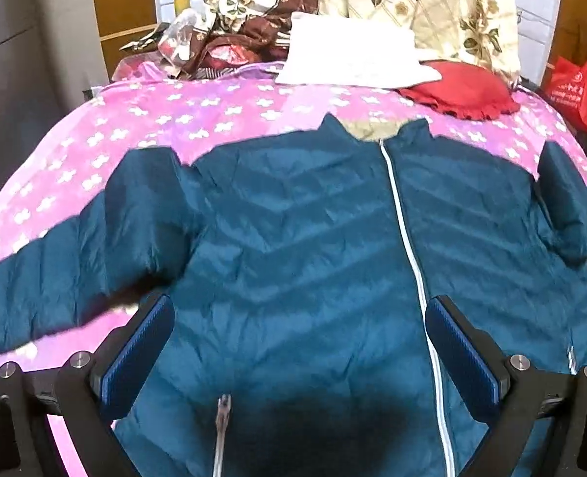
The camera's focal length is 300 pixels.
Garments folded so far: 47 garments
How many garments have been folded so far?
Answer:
47 garments
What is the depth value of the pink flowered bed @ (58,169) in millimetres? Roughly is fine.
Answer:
458
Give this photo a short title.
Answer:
Puffer jacket laid out flat
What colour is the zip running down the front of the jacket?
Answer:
The zip is white.
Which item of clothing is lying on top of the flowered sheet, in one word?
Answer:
Jacket
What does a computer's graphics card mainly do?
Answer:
It produces the images that are shown on the screen.
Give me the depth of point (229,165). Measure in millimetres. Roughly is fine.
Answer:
399
